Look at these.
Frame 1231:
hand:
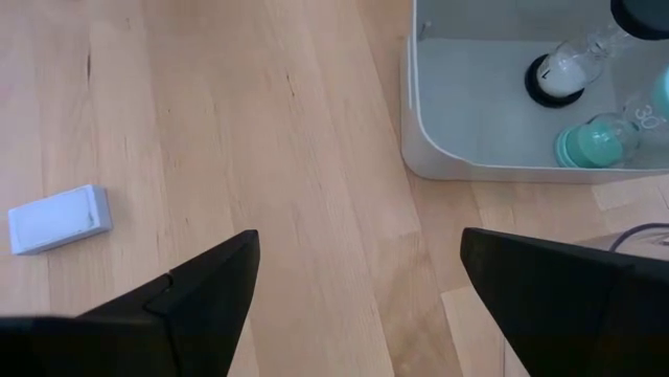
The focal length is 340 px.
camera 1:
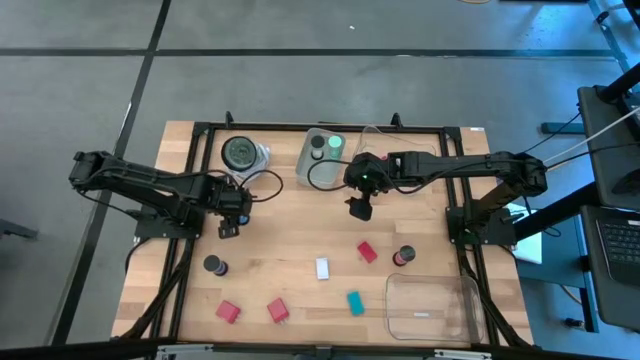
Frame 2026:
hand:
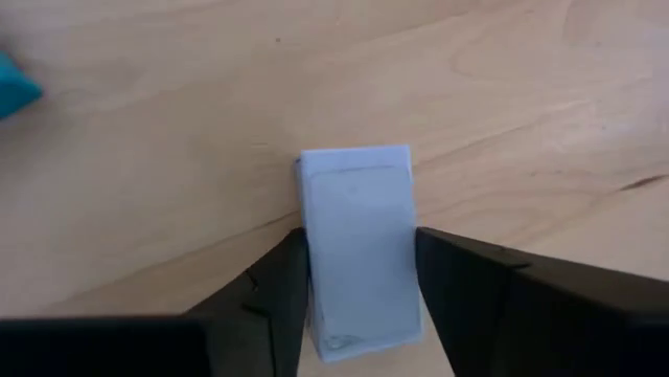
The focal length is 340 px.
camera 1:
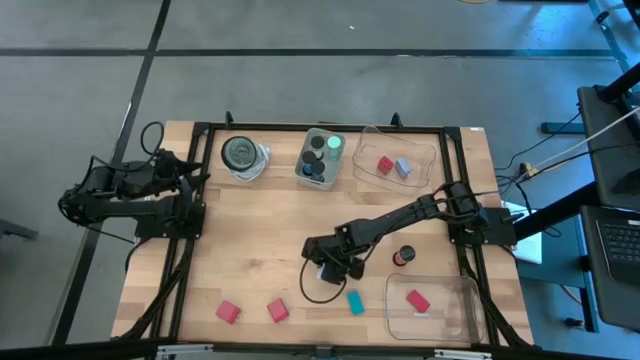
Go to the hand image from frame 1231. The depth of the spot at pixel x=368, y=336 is twenty-five centimetres.
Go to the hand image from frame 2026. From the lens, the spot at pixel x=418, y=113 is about twelve centimetres away.
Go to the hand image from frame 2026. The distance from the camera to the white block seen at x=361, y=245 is ten centimetres.
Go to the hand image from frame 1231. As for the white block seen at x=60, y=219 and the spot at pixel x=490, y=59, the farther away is the spot at pixel x=490, y=59.
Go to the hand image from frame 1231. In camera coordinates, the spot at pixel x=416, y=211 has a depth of twenty-six centimetres.
